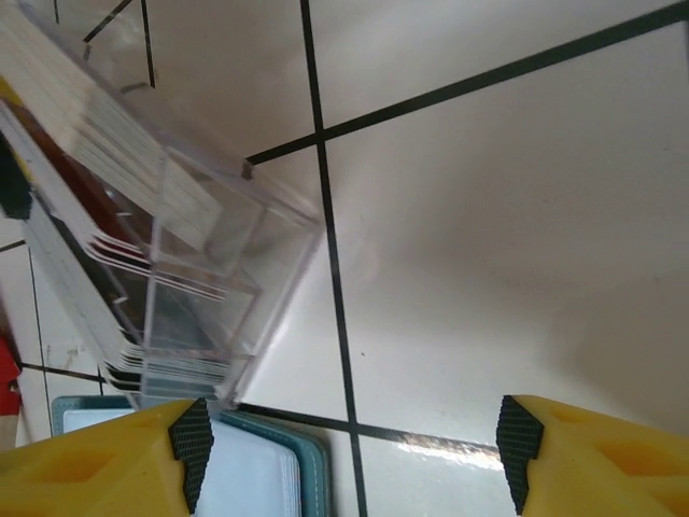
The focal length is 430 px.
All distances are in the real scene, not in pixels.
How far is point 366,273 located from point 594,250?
0.065 m

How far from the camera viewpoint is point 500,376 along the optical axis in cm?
11.4

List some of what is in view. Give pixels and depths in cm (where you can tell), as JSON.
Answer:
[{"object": "blue card holder", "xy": [310, 474], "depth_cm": 15.4}, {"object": "white tiled bench", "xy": [506, 215], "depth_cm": 11.0}, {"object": "clear rack", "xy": [216, 280]}]

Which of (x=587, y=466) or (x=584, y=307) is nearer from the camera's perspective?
(x=587, y=466)

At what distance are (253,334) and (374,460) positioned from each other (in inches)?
2.52

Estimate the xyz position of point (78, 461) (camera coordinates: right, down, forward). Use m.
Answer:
(-0.045, 0.034, 0.071)

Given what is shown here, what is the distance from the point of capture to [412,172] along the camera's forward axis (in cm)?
12.5

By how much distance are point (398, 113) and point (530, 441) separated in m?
0.093

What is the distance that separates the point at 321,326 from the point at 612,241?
9.2 cm

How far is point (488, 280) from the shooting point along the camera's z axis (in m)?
0.114

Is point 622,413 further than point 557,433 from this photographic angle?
Yes

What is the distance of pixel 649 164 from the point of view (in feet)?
0.297

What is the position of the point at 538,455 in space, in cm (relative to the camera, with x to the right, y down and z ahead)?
(3.4, 3.4, 7.5)

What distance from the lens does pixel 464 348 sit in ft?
0.390

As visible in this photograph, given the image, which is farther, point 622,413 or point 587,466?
point 622,413

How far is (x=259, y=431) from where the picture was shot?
171mm

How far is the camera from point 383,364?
0.136 metres

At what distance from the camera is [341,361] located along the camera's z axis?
14.6cm
